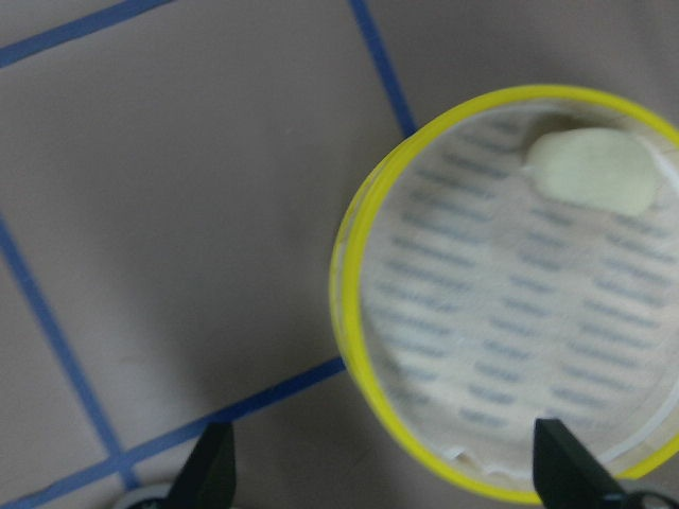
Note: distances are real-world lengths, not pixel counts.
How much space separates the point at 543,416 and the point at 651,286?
0.096 meters

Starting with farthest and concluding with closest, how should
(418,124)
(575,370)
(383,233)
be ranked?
1. (418,124)
2. (575,370)
3. (383,233)

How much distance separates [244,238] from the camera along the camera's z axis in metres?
0.292

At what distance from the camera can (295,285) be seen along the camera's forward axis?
0.974ft

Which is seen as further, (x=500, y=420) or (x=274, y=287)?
(x=274, y=287)

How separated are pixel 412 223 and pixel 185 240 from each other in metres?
0.132

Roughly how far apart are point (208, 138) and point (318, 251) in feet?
0.303

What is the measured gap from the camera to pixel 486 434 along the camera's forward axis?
0.862 ft

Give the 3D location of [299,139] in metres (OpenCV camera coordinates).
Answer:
(-0.026, -0.068, 0.292)

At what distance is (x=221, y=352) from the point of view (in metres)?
0.294

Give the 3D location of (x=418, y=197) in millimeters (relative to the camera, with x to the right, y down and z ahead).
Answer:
(39, -29, 258)

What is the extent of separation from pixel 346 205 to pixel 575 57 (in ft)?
0.572

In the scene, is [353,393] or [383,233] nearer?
[383,233]

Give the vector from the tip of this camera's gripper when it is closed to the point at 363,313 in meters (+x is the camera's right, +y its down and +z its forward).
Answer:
(-0.002, -0.028, 0.092)

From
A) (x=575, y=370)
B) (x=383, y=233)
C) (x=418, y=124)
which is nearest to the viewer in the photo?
(x=383, y=233)

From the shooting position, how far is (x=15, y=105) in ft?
0.892

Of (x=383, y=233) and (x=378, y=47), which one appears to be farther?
(x=378, y=47)

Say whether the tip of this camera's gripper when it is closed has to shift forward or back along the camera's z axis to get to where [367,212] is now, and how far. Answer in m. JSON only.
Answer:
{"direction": "forward", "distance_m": 0.062}

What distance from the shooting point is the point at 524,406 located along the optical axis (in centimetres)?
27.3

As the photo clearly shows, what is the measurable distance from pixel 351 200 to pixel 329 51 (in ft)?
0.295

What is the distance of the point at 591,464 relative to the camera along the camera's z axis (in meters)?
0.118

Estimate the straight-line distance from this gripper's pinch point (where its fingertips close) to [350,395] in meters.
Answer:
0.148

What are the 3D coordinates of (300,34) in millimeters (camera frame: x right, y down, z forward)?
(-26, -129, 289)

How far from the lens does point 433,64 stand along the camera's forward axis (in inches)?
11.81

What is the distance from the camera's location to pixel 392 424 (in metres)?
0.221

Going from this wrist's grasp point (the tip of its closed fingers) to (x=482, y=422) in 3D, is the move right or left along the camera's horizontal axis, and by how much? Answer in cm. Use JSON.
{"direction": "right", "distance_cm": 6.3}

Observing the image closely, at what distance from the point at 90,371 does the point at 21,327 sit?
0.046m
